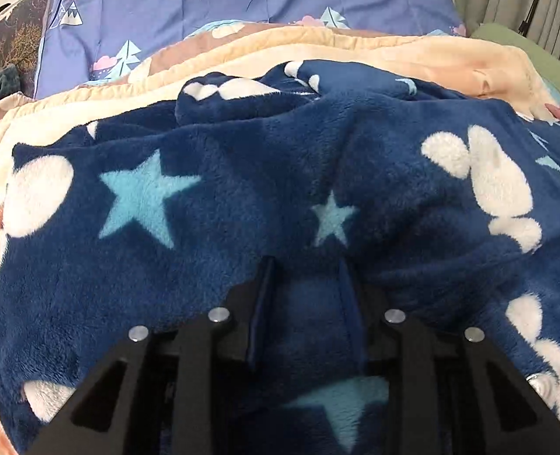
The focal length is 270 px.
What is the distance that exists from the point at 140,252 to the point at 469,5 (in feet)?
5.132

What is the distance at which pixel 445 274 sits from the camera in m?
0.097

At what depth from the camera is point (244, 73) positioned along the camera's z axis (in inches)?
13.10

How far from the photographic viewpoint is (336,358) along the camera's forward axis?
0.281ft

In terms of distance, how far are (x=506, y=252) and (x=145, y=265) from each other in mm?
166

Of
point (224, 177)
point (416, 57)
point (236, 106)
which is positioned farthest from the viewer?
point (416, 57)

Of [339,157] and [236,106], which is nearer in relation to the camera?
[339,157]

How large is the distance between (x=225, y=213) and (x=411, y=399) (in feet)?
0.308

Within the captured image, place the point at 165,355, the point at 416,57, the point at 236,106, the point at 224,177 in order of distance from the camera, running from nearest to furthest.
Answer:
the point at 165,355 → the point at 224,177 → the point at 236,106 → the point at 416,57

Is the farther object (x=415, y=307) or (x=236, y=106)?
(x=236, y=106)

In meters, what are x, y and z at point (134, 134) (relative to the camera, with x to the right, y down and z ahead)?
(-0.097, -0.058, 0.151)

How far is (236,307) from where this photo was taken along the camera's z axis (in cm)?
8.6

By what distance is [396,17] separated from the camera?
614 millimetres

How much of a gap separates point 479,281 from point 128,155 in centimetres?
18.4

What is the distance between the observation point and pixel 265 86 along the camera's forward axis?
0.171 metres

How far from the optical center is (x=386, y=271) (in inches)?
4.19

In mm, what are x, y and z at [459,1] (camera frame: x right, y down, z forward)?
(749, -952, 638)

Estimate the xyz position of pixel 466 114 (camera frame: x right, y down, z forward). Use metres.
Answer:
(0.122, -0.072, 0.134)

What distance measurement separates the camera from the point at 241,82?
17.7 centimetres

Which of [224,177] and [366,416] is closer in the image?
[366,416]

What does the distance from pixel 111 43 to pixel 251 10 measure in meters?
0.424

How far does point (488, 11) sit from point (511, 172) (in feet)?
4.379

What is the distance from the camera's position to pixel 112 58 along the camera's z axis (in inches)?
21.04
